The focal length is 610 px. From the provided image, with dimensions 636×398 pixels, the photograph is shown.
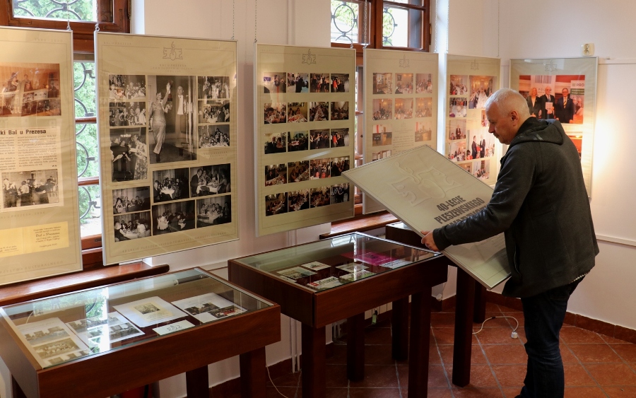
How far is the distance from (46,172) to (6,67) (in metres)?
0.52

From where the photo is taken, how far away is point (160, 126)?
3369mm

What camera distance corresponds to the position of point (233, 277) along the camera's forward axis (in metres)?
3.50

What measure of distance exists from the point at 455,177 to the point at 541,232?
877 millimetres

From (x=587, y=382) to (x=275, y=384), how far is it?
7.30ft

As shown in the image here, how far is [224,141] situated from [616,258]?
347 cm

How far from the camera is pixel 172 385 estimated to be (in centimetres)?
384

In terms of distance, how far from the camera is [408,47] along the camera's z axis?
5387mm

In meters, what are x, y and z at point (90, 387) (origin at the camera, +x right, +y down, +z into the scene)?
(-0.84, 0.69, 2.25)

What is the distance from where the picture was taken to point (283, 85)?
392cm

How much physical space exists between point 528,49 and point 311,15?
2320 millimetres

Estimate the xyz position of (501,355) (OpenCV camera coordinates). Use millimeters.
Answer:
(1442, 1233, 4777)

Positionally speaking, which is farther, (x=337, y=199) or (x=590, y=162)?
(x=590, y=162)

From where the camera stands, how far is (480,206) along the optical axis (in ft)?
12.3

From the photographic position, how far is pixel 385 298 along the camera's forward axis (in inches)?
132

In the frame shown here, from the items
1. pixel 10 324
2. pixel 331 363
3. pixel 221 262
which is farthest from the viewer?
pixel 331 363

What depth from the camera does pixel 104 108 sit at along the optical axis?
316cm

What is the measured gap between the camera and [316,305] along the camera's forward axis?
2.97 meters

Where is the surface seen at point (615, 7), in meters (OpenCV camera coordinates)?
(2.38, -1.53, 4.86)

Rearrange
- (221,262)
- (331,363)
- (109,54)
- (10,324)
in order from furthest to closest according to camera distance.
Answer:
(331,363) > (221,262) > (109,54) > (10,324)

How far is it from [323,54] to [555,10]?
2.42 meters

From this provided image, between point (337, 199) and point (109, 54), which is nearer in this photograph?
point (109, 54)

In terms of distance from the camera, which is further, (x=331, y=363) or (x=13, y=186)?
(x=331, y=363)
